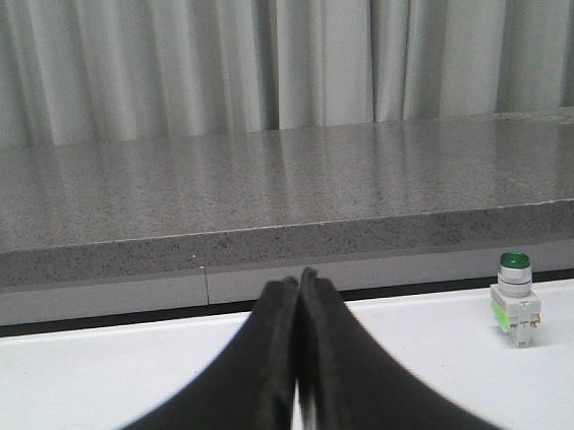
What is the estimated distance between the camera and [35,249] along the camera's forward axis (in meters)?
0.509

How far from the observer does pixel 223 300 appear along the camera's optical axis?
0.553 m

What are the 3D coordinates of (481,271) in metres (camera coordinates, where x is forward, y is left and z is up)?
(0.559, -0.218, -0.064)

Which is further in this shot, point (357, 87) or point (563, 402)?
point (357, 87)

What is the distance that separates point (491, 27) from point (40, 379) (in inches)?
43.18

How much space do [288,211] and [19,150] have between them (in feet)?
2.614

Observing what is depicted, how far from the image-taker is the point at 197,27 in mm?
1065

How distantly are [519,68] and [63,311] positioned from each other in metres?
1.116

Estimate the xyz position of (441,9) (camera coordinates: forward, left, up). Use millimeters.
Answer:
(1110, -348, 464)

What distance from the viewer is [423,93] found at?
1.150 metres

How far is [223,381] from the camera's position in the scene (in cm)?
7.6

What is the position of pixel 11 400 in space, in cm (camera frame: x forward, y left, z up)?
(44.1, 23.5, -15.8)

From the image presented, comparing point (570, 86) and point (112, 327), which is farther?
point (570, 86)

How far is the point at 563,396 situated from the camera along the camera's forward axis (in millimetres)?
391

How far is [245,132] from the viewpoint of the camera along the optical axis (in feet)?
3.713

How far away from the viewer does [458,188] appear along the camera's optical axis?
0.601m

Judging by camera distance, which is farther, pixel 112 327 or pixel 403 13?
pixel 403 13

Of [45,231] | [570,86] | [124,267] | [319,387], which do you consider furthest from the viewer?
[570,86]

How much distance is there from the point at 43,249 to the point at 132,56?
2.269ft

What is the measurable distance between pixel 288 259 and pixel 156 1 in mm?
774

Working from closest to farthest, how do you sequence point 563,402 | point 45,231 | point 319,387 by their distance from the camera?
point 319,387 → point 563,402 → point 45,231

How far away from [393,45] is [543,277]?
68.1 cm

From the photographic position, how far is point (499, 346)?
457 millimetres
